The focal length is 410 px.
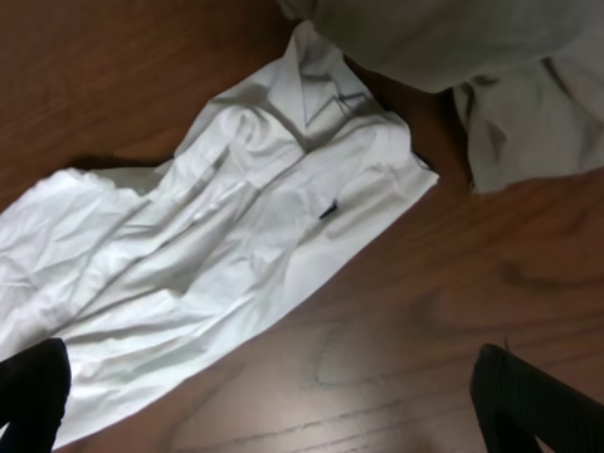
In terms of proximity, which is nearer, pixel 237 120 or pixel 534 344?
pixel 237 120

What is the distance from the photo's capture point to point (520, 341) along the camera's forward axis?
31.4 centimetres

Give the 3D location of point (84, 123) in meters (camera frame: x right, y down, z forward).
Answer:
(-0.187, -0.089, 0.337)

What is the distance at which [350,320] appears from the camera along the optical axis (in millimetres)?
323

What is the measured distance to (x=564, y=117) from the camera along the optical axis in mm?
245

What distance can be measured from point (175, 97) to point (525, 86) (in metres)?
0.250

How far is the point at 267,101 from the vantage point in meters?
0.303

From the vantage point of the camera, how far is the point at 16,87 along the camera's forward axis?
34.1 cm

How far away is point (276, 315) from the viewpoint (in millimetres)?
308

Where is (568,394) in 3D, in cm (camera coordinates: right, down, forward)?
(4.5, 2.9, 7.3)

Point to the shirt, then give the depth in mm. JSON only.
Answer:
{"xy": [212, 239], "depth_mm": 309}

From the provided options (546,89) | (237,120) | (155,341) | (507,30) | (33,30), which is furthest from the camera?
(33,30)

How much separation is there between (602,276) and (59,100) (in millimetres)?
452

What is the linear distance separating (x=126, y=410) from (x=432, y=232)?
28.2cm

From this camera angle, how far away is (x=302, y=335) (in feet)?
1.069

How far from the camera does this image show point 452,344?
31.8cm

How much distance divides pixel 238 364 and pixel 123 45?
284mm

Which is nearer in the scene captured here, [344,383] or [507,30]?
[507,30]
